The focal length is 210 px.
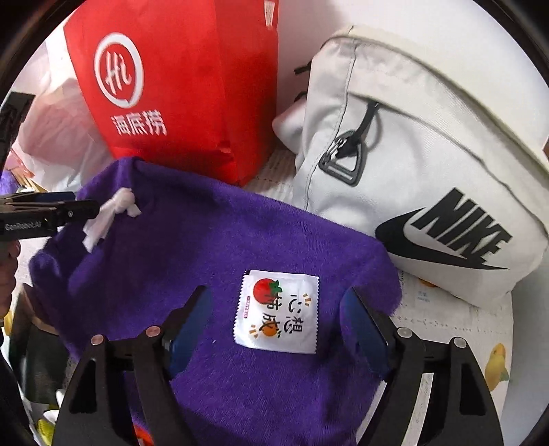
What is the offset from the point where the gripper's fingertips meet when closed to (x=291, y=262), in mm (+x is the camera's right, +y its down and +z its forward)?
(9, -12, 48)

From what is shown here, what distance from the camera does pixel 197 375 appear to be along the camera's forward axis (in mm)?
126

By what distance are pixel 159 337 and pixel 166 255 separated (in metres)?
0.133

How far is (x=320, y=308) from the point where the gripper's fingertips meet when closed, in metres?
0.047

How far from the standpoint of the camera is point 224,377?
0.418 ft

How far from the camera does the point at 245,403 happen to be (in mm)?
116

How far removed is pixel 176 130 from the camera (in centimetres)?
15.7

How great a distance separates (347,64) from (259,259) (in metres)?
0.175

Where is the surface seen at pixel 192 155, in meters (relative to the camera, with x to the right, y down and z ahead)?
(-0.082, -0.074, 0.179)

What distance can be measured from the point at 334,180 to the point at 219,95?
107 mm

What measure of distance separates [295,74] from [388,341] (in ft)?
0.866

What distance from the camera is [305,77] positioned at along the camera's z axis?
0.194 metres

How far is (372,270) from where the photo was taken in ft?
0.473

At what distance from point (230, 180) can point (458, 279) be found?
0.237 m

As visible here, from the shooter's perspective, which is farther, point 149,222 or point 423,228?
point 149,222

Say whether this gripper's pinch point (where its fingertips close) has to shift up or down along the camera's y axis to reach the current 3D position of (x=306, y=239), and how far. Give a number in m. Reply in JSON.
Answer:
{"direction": "up", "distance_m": 0.031}

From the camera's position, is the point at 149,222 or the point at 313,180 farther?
the point at 149,222

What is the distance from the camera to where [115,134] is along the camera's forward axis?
18.2 cm

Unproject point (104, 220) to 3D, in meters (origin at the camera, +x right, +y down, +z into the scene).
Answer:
(-0.201, -0.015, 0.182)

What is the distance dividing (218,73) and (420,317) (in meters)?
0.262

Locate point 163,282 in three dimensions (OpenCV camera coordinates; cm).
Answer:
(-10.4, 4.4, 16.7)

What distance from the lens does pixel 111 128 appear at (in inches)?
6.86

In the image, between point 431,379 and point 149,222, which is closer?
point 431,379

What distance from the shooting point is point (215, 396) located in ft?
0.387

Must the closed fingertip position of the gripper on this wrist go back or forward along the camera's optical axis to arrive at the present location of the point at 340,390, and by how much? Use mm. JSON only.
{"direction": "back", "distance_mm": 27}
